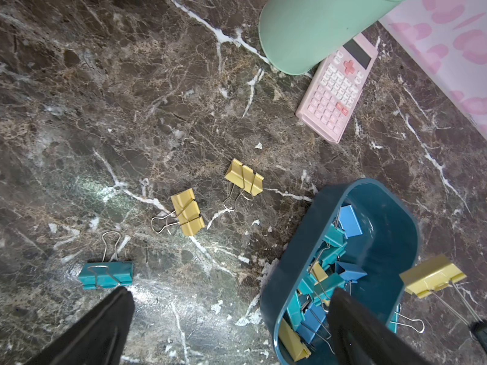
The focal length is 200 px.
Q: Which side of the teal clip near (293, 318) is its far side from the gripper, left or right, as the camera sees it?
A: Right.
Q: Seen through the front of a slide of this image, which side holds the yellow clip near (429, 276), right or left?
A: Right.
Q: Swiping on a touchscreen showing this image from the teal clip near (293, 318) straight over to the yellow clip near (429, 276), would the swipe go left or right?
A: Right.
